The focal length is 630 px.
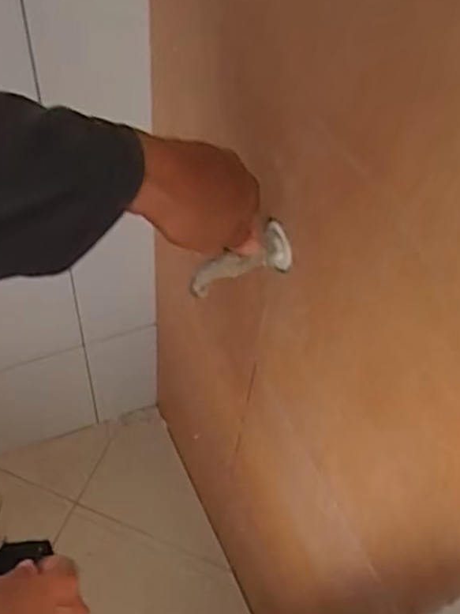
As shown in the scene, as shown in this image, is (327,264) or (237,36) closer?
(327,264)

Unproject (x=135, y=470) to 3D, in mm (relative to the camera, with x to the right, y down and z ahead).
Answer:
(-190, 329, 1232)

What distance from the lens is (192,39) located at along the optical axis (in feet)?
2.144

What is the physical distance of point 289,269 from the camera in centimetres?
54.2

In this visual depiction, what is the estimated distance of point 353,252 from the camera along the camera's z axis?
17.84 inches

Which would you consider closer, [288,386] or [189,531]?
[288,386]

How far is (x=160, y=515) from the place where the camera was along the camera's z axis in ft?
3.858

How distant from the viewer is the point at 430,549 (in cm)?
44.7

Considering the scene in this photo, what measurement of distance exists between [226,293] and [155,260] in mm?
379

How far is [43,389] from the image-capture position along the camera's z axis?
3.632 ft

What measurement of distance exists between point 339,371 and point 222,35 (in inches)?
13.57

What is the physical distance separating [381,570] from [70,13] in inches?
23.73

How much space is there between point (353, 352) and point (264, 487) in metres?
0.362

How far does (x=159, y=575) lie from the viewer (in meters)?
1.107

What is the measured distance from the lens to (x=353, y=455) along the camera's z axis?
1.753 ft

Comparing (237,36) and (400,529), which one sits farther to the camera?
(237,36)

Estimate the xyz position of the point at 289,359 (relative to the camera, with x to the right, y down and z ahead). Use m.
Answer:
(0.054, 0.049, 0.588)

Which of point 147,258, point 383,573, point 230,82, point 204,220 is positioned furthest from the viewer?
point 147,258

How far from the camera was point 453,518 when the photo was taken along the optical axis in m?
0.411

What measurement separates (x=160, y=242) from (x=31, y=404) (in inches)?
16.12

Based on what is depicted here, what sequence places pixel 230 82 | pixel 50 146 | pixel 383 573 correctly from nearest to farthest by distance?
pixel 50 146 < pixel 383 573 < pixel 230 82

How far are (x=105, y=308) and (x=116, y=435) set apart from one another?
36.1 cm

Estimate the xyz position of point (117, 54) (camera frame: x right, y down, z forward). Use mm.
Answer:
(-120, -259, 699)
